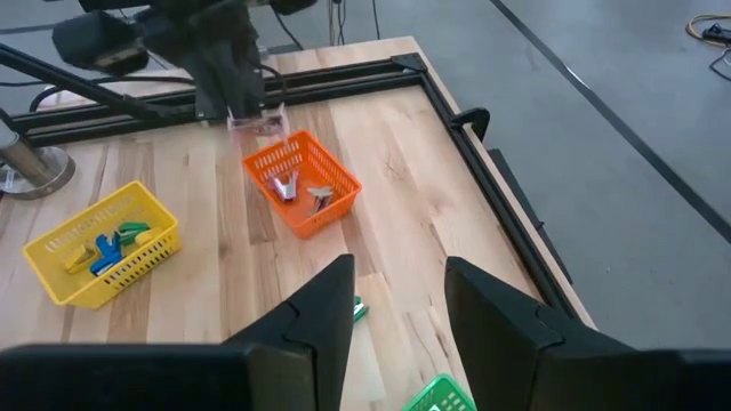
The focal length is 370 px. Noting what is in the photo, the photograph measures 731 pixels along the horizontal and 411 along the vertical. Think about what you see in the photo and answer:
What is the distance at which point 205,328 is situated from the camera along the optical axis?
45.2cm

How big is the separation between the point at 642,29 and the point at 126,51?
3.280 meters

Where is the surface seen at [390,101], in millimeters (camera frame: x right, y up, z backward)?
(47, 204, -714)

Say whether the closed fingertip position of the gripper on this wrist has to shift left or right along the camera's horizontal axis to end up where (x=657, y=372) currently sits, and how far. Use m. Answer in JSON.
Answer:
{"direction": "right", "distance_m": 0.019}

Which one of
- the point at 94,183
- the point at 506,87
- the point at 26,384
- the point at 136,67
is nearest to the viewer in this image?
the point at 26,384

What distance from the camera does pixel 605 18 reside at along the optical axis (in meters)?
2.629

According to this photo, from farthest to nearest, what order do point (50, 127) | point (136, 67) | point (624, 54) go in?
point (624, 54)
point (50, 127)
point (136, 67)

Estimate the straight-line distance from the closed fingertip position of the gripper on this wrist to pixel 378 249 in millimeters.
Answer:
412

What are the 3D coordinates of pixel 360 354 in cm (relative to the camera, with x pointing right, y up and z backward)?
(-0.6, -17.3, -43.5)

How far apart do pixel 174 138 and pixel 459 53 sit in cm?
212.0

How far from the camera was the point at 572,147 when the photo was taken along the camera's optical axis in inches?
72.57

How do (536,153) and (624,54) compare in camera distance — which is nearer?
(536,153)

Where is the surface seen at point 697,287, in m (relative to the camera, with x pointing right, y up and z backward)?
(1.263, -0.306, -1.402)

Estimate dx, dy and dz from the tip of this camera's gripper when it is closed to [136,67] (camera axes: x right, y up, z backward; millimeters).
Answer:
(-201, 134, -197)

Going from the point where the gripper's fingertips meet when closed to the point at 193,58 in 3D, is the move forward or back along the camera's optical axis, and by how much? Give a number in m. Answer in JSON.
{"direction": "forward", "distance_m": 0.165}

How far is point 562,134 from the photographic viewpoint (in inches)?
75.03

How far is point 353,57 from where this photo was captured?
2.594 feet

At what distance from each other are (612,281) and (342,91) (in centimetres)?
131.7

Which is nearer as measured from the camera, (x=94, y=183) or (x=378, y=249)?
(x=378, y=249)

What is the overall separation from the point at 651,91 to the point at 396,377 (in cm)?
250.1

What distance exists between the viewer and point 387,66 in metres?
0.753

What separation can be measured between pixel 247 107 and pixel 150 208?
12.70 inches

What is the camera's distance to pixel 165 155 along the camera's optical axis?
24.59 inches

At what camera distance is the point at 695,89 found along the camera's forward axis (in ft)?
7.026

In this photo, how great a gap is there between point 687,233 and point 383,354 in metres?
1.735

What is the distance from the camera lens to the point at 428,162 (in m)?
0.618

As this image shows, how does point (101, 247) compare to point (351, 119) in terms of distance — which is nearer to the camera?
point (101, 247)
